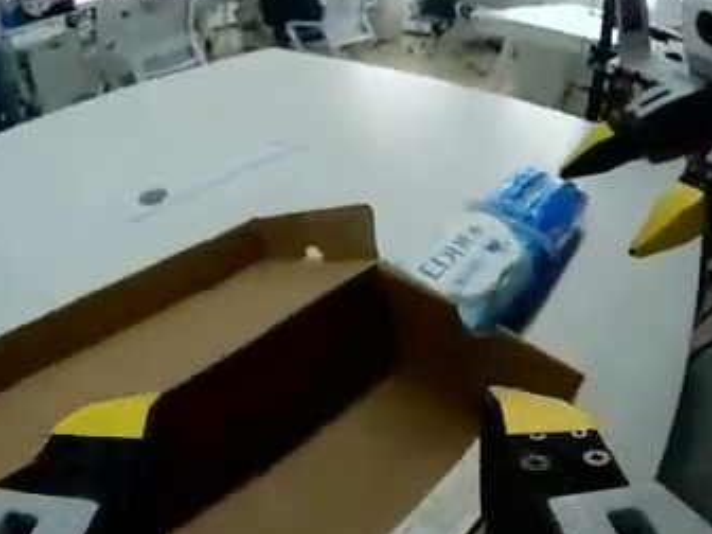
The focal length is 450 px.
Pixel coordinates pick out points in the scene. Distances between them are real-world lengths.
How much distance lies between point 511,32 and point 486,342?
2388 mm

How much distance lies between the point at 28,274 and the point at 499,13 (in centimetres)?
261.2

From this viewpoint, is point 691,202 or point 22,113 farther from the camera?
point 22,113

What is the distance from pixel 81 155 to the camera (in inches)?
24.63

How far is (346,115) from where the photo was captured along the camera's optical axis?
74.3 cm

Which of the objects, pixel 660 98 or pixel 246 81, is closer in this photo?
pixel 660 98

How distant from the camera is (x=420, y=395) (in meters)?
0.312

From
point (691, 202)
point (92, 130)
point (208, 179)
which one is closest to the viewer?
point (691, 202)

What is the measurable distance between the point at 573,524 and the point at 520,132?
2.420 feet

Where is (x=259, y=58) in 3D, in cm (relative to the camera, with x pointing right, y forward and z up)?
(-25.9, 111.3, 56.8)

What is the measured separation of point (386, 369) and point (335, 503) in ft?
0.361

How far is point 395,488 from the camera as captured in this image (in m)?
0.257

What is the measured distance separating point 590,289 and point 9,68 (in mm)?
2984

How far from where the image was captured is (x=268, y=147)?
63.9 centimetres

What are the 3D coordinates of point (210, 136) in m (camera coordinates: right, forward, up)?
(-0.232, 0.672, 0.207)

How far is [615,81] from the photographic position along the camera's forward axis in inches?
30.88

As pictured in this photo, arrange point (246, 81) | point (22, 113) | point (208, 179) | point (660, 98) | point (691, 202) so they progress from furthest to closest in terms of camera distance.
1. point (22, 113)
2. point (246, 81)
3. point (208, 179)
4. point (660, 98)
5. point (691, 202)

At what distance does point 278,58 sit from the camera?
3.641 feet

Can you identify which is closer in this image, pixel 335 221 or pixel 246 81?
pixel 335 221

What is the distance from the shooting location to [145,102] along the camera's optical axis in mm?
832

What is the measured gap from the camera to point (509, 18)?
2.104 metres

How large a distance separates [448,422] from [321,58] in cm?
103.5

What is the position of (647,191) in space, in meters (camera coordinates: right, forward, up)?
(0.432, 0.555, 0.093)
